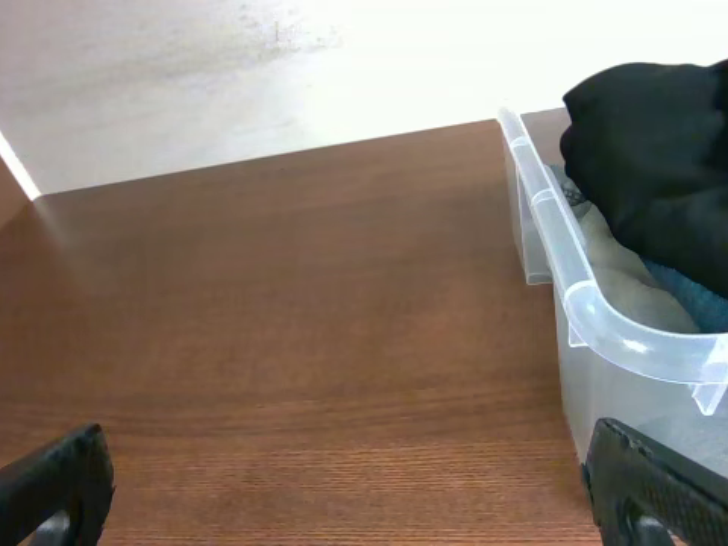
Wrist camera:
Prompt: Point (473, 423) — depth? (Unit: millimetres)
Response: 275

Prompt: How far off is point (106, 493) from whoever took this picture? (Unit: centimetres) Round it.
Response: 9

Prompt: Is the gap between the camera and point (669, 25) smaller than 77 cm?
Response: Yep.

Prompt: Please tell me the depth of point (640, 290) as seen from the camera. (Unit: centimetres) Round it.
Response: 26

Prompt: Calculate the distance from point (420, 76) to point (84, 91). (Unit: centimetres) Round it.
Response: 41

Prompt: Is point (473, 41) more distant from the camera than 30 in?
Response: Nope.

